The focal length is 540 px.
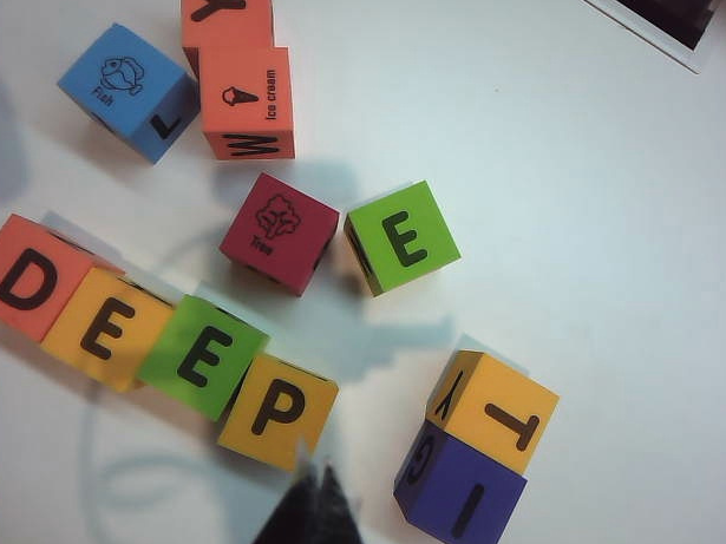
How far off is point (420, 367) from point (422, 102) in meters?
0.18

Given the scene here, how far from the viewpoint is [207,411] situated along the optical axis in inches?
11.31

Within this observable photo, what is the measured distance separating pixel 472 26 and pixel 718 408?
0.32m

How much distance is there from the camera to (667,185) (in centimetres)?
38.4

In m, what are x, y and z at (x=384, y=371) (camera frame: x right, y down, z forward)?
(0.014, 0.065, 0.349)

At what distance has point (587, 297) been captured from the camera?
36.9 cm

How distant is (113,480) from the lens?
326mm

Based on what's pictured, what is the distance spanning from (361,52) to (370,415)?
0.25m

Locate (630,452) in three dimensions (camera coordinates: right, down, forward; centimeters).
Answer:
(17.9, 12.1, 35.9)

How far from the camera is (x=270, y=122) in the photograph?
0.31 m

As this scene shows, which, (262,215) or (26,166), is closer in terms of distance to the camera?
(262,215)

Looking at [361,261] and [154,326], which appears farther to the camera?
[361,261]

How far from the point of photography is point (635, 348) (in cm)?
36.8

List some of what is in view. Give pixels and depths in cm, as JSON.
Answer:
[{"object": "dark red tree block", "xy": [280, 231], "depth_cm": 30.2}, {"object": "blue fish block", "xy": [129, 86], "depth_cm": 30.2}]

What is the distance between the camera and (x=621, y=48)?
39.3 centimetres

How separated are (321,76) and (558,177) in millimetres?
179

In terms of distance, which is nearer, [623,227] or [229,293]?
[229,293]

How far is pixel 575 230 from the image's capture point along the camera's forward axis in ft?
1.23
